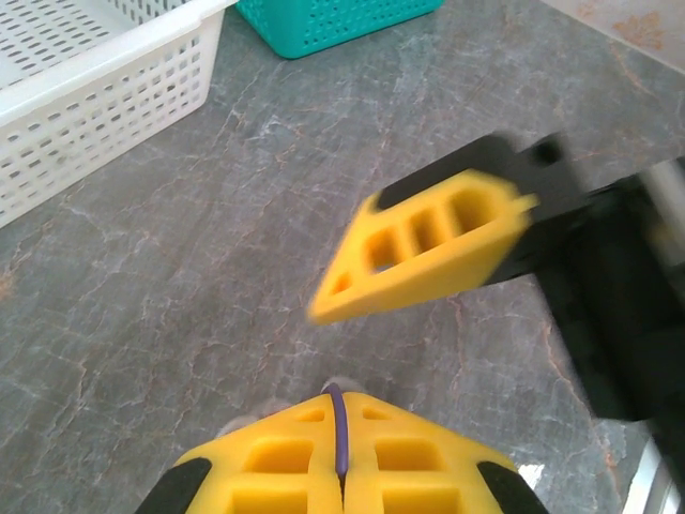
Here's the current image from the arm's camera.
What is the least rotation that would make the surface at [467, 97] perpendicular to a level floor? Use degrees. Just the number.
90

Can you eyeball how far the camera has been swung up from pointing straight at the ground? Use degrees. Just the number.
29

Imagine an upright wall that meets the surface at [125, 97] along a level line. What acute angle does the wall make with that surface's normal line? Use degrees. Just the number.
72

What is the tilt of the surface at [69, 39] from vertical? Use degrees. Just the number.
89

